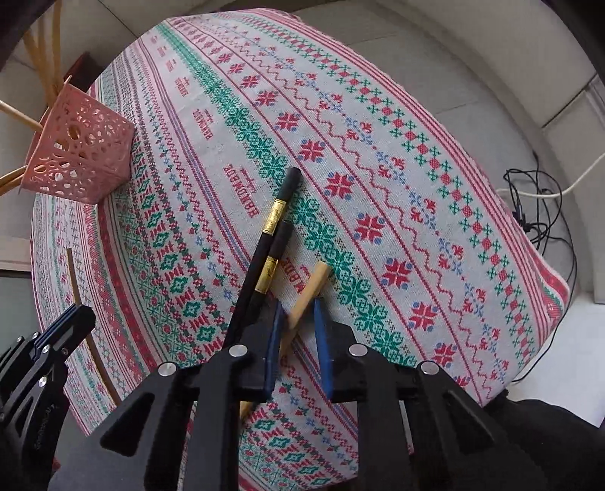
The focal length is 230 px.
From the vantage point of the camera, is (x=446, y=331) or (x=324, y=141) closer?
(x=446, y=331)

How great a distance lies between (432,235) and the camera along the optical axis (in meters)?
0.113

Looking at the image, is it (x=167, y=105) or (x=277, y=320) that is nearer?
(x=277, y=320)

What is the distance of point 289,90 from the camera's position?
138mm

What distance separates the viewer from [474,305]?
103mm

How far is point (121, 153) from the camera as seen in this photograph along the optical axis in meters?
0.153

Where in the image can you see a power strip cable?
[545, 212]

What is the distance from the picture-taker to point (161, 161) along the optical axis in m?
0.154

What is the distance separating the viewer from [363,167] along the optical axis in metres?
0.124

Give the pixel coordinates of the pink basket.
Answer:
(81,151)

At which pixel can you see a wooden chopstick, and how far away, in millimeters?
(312, 283), 120 millimeters

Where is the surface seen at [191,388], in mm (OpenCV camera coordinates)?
(-37, 48, 63)

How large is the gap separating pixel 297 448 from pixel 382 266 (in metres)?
0.134

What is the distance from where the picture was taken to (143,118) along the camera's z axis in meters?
0.169

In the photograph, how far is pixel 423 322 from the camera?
4.33 inches

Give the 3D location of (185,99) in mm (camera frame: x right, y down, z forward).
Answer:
(-101, -134, 158)

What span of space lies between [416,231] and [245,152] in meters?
0.116

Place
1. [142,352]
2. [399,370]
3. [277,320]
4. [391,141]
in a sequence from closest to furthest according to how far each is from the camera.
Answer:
[399,370] → [277,320] → [391,141] → [142,352]

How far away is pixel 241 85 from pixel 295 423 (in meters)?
0.247

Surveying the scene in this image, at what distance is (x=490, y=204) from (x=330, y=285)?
0.373ft
